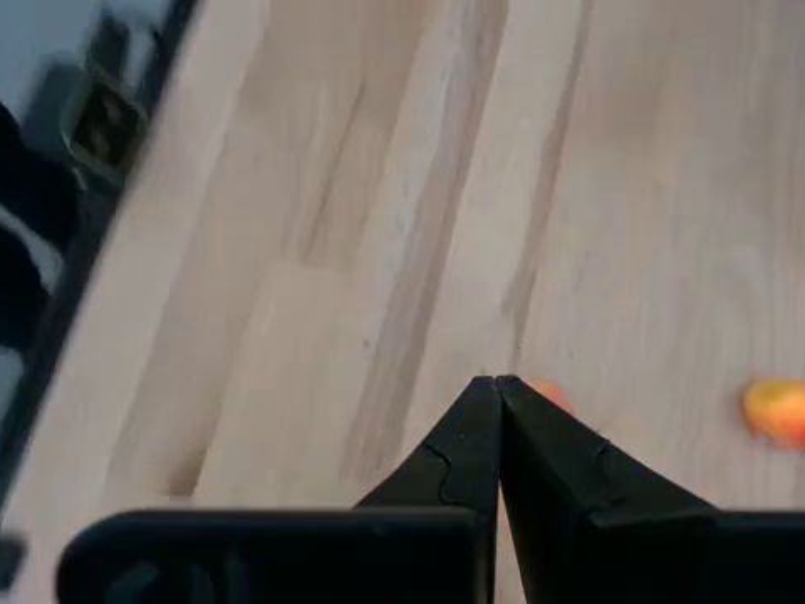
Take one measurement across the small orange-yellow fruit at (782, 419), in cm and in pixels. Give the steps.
True size ≈ 3.1 cm
Edges: (779, 444), (787, 379)
Size in the image = √((787 - 779)² + (444 - 379)²) = 65 px
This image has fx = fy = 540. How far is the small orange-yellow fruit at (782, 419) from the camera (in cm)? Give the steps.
Depth = focal length × true size / size in the image = 540 × 3.1 / 65 = 25.8 cm
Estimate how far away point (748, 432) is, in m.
0.262
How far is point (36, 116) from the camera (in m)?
0.258
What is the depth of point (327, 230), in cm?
29.3
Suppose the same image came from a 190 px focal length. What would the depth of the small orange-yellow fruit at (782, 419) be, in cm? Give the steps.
Depth = focal length × true size / size in the image = 190 × 3.1 / 65 = 9.1 cm
